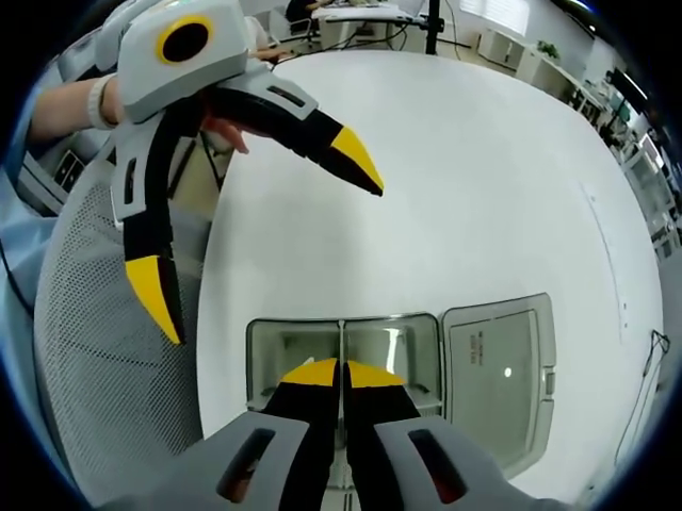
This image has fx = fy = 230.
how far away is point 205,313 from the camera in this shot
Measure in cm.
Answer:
approximately 17.9 centimeters
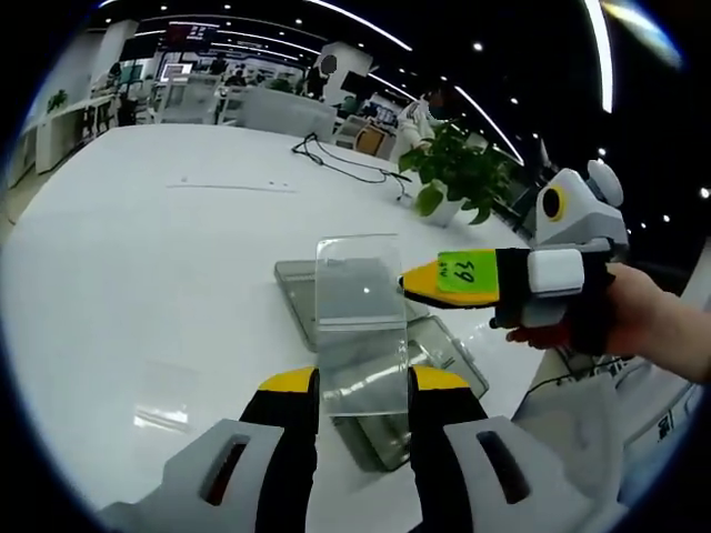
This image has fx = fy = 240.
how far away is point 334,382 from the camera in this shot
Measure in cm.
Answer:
approximately 10.8 centimeters
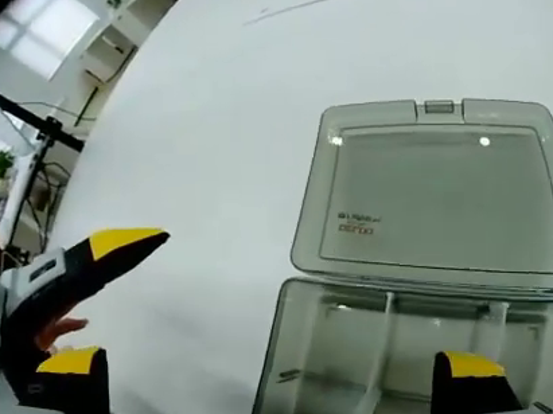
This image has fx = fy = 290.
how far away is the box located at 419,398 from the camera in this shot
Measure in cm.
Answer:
approximately 11.8 centimeters
